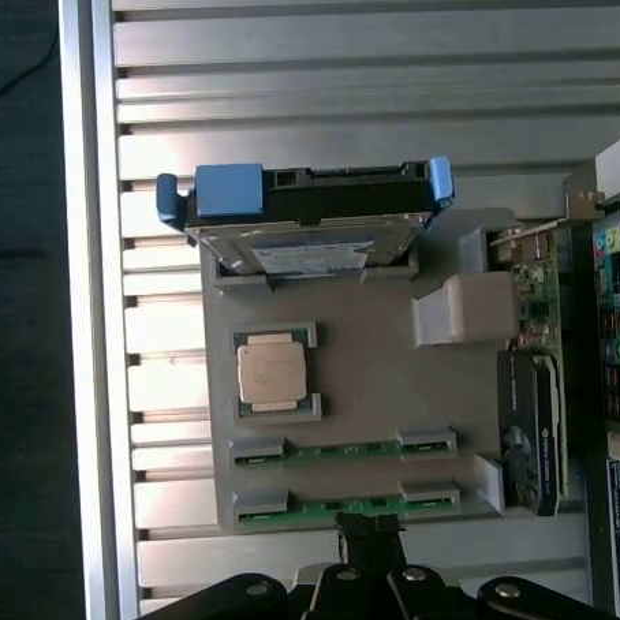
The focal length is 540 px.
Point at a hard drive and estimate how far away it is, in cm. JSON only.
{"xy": [526, 374], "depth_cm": 30.3}
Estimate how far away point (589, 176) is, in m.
0.332
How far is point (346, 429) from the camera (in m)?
0.361
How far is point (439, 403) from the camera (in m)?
0.364
